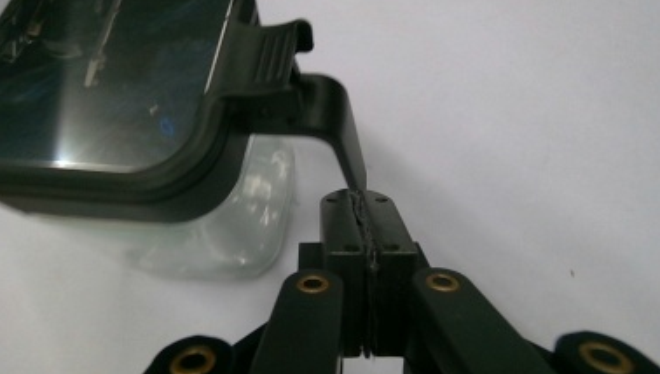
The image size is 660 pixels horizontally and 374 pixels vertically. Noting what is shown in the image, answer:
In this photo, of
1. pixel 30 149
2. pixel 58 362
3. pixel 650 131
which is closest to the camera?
pixel 30 149

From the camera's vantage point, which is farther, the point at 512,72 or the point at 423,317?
the point at 512,72

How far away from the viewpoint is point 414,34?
0.213 metres

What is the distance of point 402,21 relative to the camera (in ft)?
0.713

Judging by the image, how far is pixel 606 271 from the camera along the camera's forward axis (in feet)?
0.494

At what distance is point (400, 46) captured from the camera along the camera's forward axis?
0.687 ft

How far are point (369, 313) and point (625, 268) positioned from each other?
0.131 m

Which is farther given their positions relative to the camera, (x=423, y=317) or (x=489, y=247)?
(x=489, y=247)

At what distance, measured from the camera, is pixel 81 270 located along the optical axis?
0.163 metres

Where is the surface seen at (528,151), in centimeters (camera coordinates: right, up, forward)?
(9.1, 1.6, 17.6)

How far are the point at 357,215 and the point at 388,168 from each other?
85mm

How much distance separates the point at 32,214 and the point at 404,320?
94mm

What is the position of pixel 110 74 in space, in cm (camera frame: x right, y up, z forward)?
(-5.3, 2.7, 9.0)

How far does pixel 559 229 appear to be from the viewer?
0.159 m

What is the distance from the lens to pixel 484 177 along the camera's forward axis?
172mm

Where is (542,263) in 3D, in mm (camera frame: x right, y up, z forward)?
(85, -31, 153)

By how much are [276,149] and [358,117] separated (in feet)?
0.143

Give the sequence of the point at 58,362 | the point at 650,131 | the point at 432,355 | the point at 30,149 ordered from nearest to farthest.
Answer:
the point at 432,355 < the point at 30,149 < the point at 58,362 < the point at 650,131

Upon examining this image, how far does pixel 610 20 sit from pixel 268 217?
0.692 ft

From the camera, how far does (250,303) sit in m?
0.152

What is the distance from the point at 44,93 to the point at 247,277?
0.097m

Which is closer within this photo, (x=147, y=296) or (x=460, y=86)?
(x=147, y=296)

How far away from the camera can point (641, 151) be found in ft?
0.569
